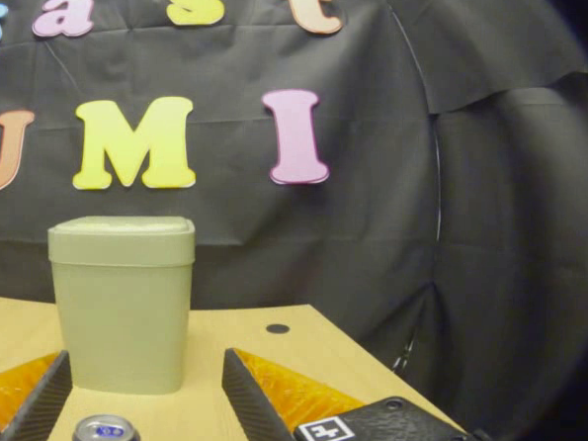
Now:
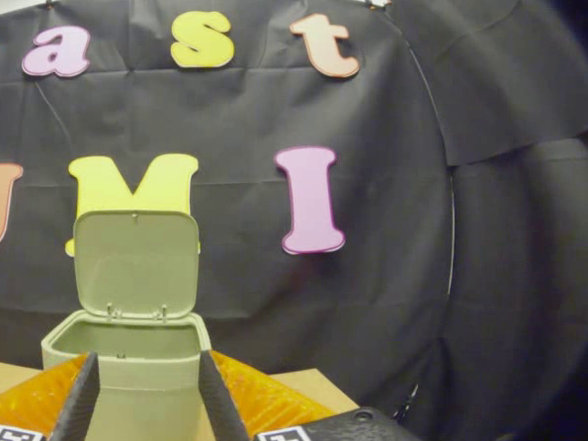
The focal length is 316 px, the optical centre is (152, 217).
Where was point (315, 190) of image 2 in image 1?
[300, 127]
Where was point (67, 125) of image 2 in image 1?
[74, 76]
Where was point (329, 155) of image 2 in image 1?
[312, 97]
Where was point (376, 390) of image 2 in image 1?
[373, 330]
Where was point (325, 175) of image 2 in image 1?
[309, 114]
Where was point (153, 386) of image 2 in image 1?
[143, 257]
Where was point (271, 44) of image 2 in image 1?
[259, 5]
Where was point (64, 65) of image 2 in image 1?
[71, 27]
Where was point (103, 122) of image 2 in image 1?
[107, 72]
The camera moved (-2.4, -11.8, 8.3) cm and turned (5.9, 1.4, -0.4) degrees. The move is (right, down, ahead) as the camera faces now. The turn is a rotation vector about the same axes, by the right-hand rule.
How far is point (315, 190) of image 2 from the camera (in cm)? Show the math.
Match in image 1: (300, 127)
Lens distortion: too large to triangulate
Depth ≈ 71.5 cm
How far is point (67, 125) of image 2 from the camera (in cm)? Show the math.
Match in image 1: (74, 76)
Lens distortion: too large to triangulate
Depth ≈ 86.0 cm
